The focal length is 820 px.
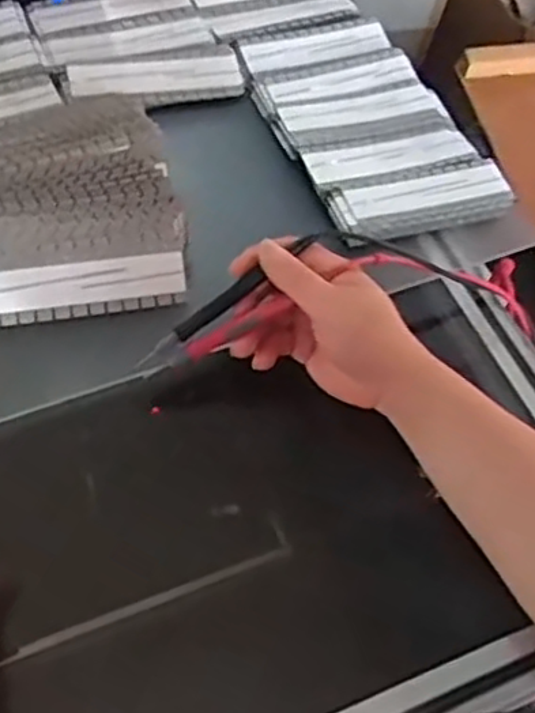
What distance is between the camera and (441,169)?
599mm

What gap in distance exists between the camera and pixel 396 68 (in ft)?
2.13

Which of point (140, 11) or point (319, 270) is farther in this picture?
point (140, 11)

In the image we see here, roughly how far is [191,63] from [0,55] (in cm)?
14.4

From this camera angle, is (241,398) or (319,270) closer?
(319,270)

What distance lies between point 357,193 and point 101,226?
0.19 m

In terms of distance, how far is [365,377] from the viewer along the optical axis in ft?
1.54

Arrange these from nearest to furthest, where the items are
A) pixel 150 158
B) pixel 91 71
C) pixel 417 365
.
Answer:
pixel 417 365 → pixel 150 158 → pixel 91 71

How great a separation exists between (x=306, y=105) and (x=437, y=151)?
103 millimetres

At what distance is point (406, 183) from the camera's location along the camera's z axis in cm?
58.8

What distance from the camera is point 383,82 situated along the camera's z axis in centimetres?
64.1

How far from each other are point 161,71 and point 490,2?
2.066 feet

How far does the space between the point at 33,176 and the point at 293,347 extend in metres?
0.20

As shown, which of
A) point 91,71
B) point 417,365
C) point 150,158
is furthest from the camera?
point 91,71

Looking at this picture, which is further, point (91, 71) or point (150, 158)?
point (91, 71)

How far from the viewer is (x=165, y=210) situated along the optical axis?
0.51 meters

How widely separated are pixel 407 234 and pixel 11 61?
31.9 cm

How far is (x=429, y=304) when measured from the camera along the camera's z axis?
0.58m

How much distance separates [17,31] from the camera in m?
0.59

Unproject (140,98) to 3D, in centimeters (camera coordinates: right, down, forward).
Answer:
(-9.4, -19.3, 58.9)

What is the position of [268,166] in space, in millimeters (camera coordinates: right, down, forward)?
(1, -146, 618)

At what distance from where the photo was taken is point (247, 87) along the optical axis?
618 millimetres

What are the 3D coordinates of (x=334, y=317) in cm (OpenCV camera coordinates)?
(3.7, -2.3, 46.6)
